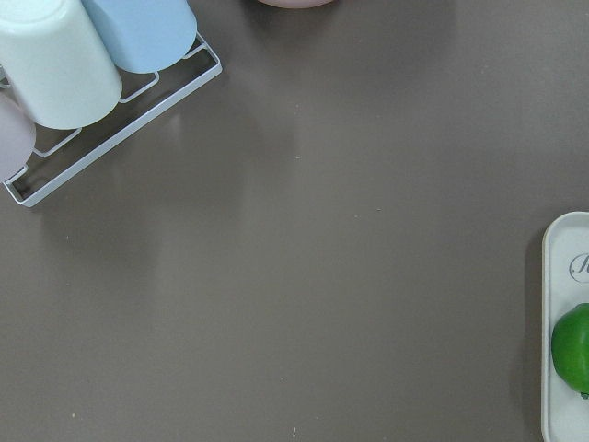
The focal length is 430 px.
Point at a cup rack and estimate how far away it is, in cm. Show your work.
Position in the image: (62, 152)
Edges: (5, 187), (207, 44)
Size in pixels = √((207 - 5)² + (187 - 44)²) = 247 px
Physical size ≈ 23.1 cm
Depth = focal length · physical size / size in pixels = 430 · 23.1 / 247 = 40.2 cm
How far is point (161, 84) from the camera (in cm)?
41.7
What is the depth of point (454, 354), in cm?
37.4
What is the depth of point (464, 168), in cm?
40.6
